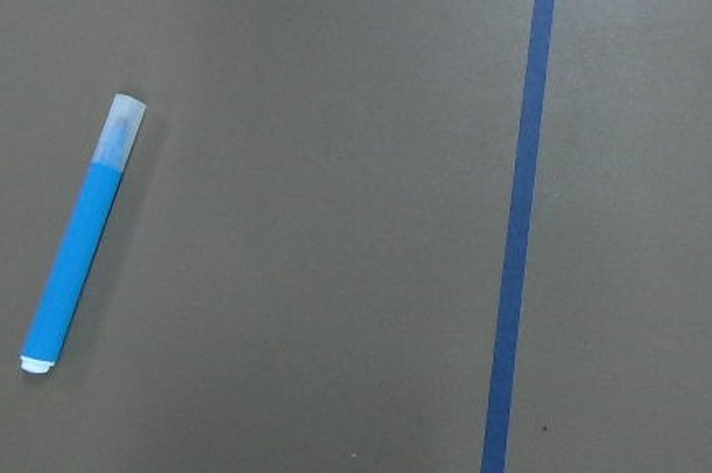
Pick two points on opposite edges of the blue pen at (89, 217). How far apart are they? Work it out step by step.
Physical size ≈ 13.3 cm
Edge pixels: (33, 372), (133, 99)
Size in the image = √((133 - 33)² + (372 - 99)²) = 291 px
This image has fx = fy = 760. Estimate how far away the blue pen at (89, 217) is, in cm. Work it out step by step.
Distance = focal length × physical size / size in the image = 760 × 13.3 / 291 = 34.7 cm
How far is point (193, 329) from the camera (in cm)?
35.1
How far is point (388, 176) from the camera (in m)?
0.364
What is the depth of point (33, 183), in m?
0.369
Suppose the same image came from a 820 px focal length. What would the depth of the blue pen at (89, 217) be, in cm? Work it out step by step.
Distance = focal length × physical size / size in the image = 820 × 13.3 / 291 = 37.5 cm
